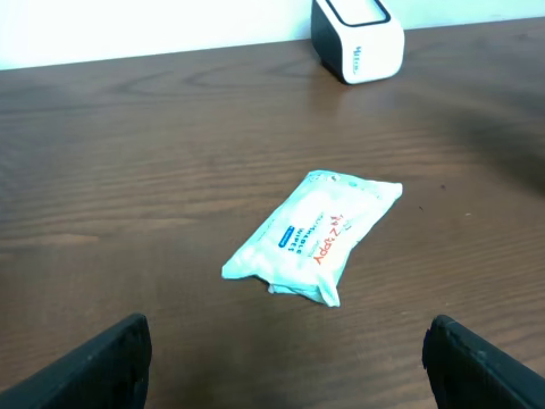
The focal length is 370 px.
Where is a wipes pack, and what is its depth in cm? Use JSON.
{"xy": [294, 253], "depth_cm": 24.5}
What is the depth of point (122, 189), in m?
0.325
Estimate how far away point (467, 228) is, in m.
0.293
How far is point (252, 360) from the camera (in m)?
0.216
